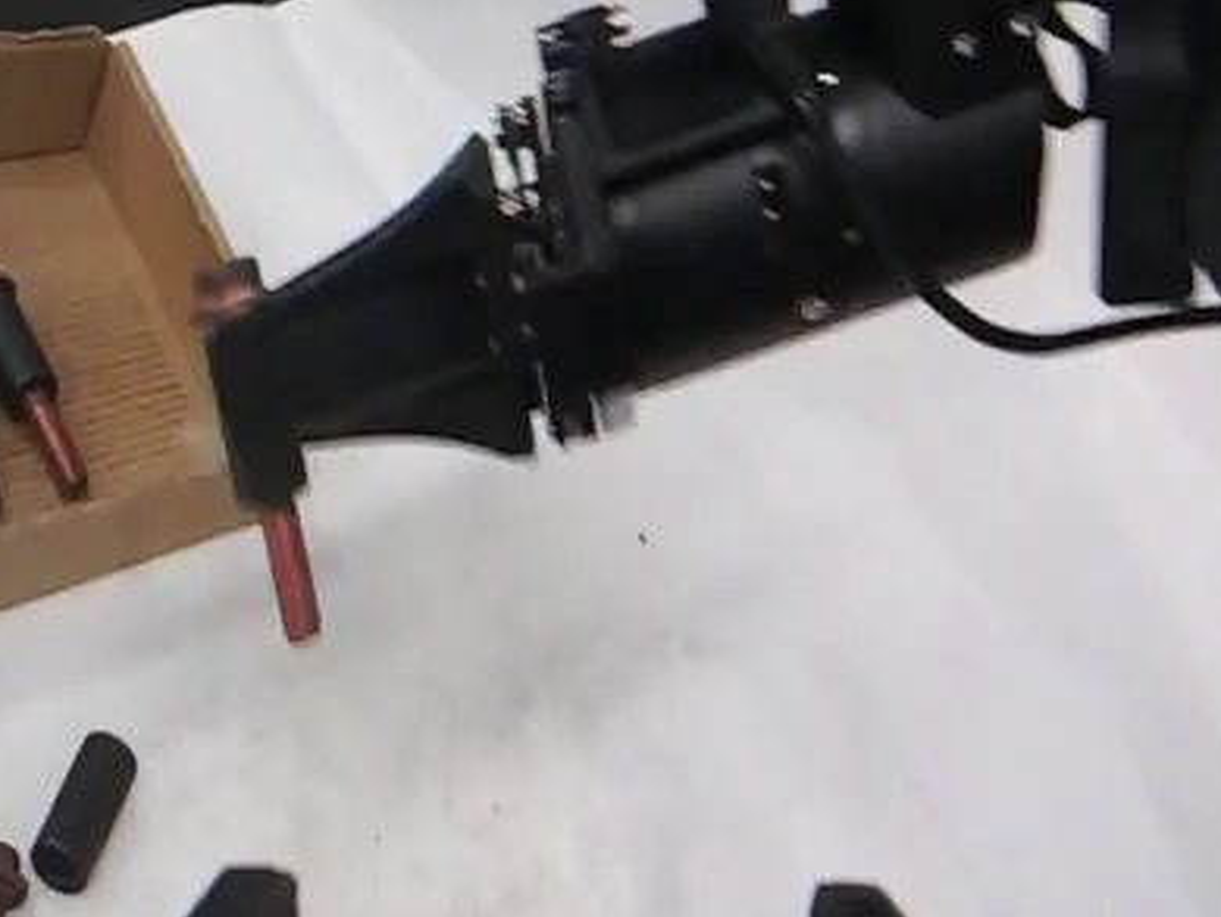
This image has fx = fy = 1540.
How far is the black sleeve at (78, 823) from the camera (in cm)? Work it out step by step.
True size ~ 3.9 cm
Edge pixels: (48, 887), (119, 740)
Size in pixels = sqrt((119 - 48)**2 + (887 - 740)**2) = 163 px
Depth = focal length * true size / size in pixels = 1540 * 3.9 / 163 = 36.8 cm
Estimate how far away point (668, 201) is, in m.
0.289
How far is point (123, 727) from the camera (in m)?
0.404
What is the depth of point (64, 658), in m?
0.411
